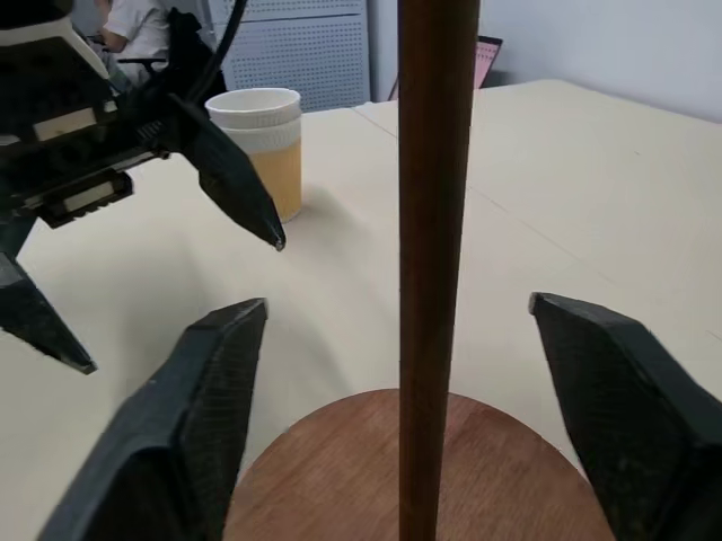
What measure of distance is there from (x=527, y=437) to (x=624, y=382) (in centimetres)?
12.9

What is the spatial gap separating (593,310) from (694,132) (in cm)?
61.9

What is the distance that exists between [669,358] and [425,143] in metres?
0.050

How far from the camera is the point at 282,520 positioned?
16.1 centimetres

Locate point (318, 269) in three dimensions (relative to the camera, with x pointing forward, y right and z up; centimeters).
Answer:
(32.0, -2.6, 0.0)

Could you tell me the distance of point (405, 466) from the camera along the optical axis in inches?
4.11

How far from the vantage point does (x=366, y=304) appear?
0.283 meters

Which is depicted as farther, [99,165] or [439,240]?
[99,165]

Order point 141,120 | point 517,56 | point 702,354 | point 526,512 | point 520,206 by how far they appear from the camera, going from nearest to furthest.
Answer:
1. point 526,512
2. point 141,120
3. point 702,354
4. point 520,206
5. point 517,56

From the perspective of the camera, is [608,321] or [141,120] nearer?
[608,321]

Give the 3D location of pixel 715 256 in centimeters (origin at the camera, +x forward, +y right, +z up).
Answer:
(31.6, 26.0, 1.0)

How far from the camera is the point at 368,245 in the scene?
1.144ft

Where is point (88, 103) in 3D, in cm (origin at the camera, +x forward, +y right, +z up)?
(16.1, -9.7, 6.1)

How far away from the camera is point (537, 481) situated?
167 millimetres

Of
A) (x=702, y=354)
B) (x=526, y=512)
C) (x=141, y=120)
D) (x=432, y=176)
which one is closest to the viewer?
(x=432, y=176)

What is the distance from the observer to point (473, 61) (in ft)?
0.207

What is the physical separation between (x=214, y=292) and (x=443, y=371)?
0.241m

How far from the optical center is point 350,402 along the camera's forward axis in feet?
0.672

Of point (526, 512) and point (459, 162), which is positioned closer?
point (459, 162)

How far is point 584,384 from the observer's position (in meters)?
0.080

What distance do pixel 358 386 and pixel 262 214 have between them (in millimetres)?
100

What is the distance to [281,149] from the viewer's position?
358mm

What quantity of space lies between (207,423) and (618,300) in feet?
0.934
